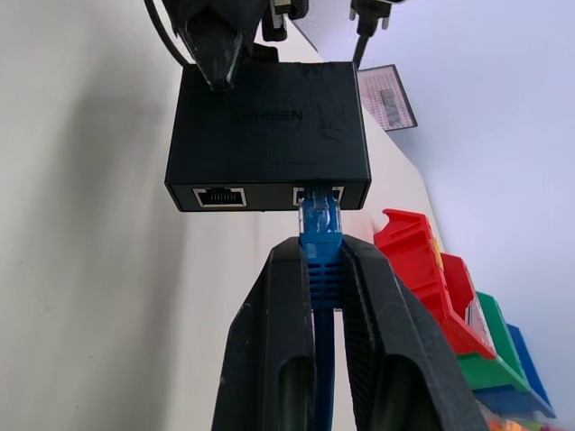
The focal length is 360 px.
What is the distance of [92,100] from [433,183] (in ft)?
2.588

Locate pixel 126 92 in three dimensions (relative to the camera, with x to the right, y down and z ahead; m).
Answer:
(-0.110, -0.085, 0.241)

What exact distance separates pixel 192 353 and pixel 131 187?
4.01 inches

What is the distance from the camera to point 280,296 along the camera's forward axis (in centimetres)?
7.0

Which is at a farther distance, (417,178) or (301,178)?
(417,178)

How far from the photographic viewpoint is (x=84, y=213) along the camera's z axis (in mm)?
179

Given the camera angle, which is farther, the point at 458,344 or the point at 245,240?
the point at 458,344

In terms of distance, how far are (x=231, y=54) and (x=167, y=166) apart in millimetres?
43

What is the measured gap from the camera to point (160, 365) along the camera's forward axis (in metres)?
0.176

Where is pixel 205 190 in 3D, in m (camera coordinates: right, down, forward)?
(-0.026, -0.008, 0.111)

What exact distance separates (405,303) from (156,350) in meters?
0.149

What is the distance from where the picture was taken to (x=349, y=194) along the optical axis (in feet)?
0.372

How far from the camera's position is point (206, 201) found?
0.376ft

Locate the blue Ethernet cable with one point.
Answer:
(319, 225)

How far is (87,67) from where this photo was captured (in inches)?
8.81

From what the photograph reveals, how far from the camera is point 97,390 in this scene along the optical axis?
14.8cm

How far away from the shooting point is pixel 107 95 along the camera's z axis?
0.227 meters

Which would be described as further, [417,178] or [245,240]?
[417,178]
